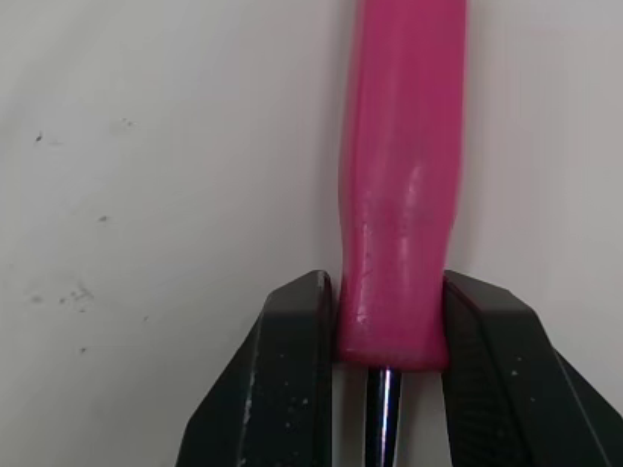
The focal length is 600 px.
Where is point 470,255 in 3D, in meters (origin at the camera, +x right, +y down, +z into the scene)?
(0.028, 0.004, 0.104)

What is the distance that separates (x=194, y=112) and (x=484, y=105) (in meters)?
0.056

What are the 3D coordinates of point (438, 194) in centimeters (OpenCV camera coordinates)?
(2.0, -0.6, 9.1)

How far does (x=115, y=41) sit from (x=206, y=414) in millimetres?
84

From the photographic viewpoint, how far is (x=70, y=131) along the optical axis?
11.4 cm

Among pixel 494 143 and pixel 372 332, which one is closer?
pixel 372 332

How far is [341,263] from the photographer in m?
0.095

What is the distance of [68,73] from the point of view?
0.385ft

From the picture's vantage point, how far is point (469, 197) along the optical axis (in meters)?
0.108

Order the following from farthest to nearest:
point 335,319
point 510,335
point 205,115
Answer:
point 205,115 > point 335,319 > point 510,335

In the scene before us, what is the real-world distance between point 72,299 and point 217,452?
5.5 centimetres

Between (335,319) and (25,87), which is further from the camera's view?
(25,87)

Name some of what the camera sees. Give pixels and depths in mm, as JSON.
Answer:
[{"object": "pink-handled screwdriver", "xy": [403, 105], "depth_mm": 94}]

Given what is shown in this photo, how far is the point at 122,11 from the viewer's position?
121 mm

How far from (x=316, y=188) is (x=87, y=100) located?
0.047 m

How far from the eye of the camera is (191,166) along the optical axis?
11.2cm

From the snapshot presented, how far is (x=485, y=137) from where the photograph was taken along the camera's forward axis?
112mm

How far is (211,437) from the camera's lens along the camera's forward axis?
63mm
